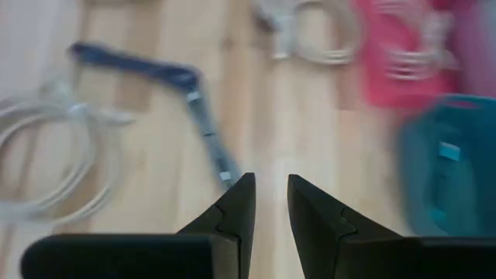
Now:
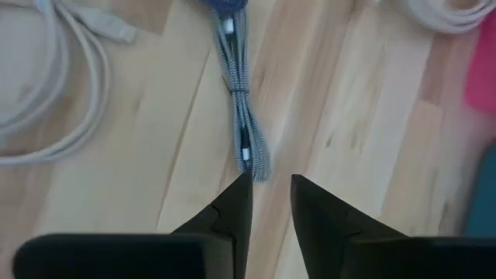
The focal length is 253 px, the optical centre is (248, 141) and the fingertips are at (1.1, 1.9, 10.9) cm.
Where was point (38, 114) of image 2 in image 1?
[75, 185]
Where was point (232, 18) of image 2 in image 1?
[193, 90]
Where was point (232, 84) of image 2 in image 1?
[204, 132]
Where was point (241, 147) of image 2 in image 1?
[222, 170]
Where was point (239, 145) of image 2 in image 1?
[219, 170]
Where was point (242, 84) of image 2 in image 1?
[210, 129]
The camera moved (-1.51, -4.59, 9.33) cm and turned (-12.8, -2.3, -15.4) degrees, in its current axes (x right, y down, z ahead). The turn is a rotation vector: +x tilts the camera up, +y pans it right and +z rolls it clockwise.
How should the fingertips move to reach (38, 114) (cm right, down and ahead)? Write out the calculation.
Same point in image 1: (75, 185)
Lens distortion: small
Without the rotation = (75, 185) rotated by (12.8, 2.3, 15.4) degrees = (91, 83)
Shift in x = 91 - 38 = 53 px
Pixels from centre = 91 - 248 = -157 px
Depth = (focal length * move right - pixels from centre * move ahead) / shift = (253 * (-1.51) - (-157) * 9.33) / 53 = (-382.03 - (-1464.81)) / 53 = 1082.78 / 53 = 20.4 cm
Right of the camera ~ -17.1 cm
Down from the camera ~ -2.2 cm
From the fingertips = (right, down, depth) - fingertips = (-17.1, -2.2, 20.4) - (1.1, 1.9, 10.9) = (-18.2, -4.1, 9.5) cm
Between the fingers? no
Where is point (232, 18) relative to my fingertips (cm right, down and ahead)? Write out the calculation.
Same point in image 1: (193, 90)
Lens distortion: small
Without the rotation = (193, 90) rotated by (12.8, 2.3, 15.4) degrees = (224, 16)
Shift in x = 224 - 232 = -8 px, too small to triangulate
Estimated depth ~ 22.1 cm
Right of the camera = (x - centre x) * depth / focal length = (232 - 248) * 22.1 / 253 = -1.4 cm
Down from the camera = (y - centre y) * depth / focal length = (18 - 141) * 22.1 / 253 = -10.7 cm
From the fingertips = (right, down, depth) - fingertips = (-1.4, -10.7, 22.1) - (1.1, 1.9, 10.9) = (-2.5, -12.6, 11.2) cm
Between the fingers? no
